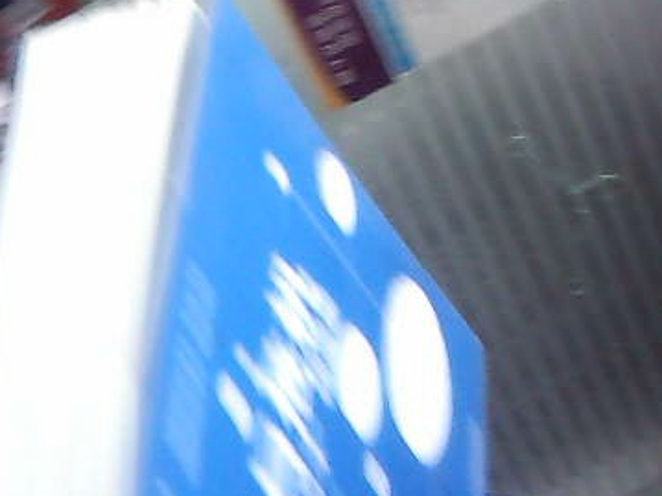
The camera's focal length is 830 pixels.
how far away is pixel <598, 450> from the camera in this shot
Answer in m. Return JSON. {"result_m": 1.61}
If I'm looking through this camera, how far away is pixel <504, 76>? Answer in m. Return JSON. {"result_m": 1.36}
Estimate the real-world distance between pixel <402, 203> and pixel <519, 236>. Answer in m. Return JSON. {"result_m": 0.22}
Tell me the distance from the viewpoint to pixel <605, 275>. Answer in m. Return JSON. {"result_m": 1.51}
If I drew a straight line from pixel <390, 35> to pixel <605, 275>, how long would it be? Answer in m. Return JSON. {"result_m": 0.58}
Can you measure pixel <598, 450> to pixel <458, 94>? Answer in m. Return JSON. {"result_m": 0.74}
